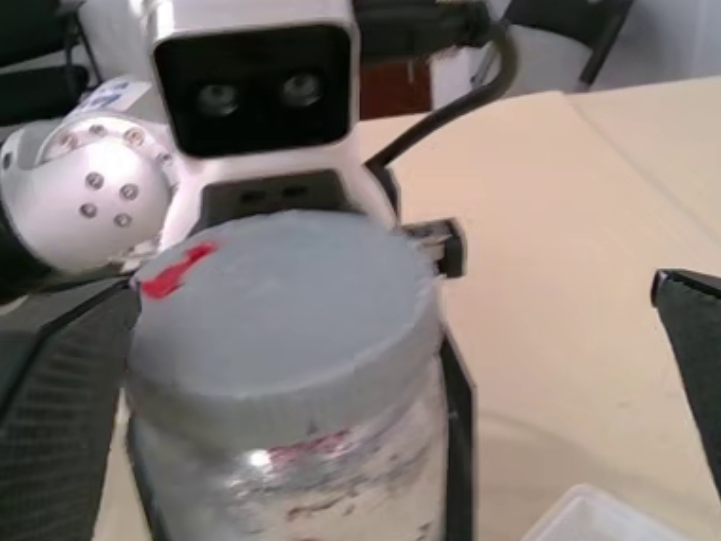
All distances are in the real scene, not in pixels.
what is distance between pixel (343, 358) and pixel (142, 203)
16.9 centimetres
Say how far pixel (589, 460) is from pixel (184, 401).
25.2 centimetres
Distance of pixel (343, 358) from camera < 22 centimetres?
yes
